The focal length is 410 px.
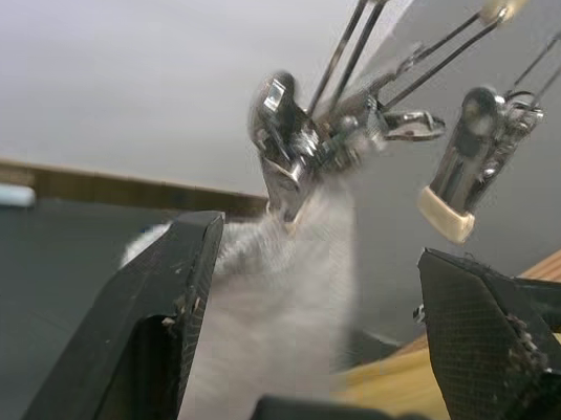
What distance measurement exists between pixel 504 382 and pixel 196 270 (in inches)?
2.20

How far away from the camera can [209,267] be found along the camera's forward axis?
0.275 feet

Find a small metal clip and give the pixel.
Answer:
(285,146)

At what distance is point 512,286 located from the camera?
77mm

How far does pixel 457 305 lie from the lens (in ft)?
0.28

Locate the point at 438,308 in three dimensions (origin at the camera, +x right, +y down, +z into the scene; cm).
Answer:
(3.7, 2.3, 9.3)

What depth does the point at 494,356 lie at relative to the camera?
0.07 m

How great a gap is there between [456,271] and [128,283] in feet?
0.22

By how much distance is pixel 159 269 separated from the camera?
0.237 ft

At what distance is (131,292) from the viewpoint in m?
0.07

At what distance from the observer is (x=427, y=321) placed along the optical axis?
10.0 cm

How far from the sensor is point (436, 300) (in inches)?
3.75

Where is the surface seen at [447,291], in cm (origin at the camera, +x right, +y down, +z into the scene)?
(3.8, 1.8, 9.0)
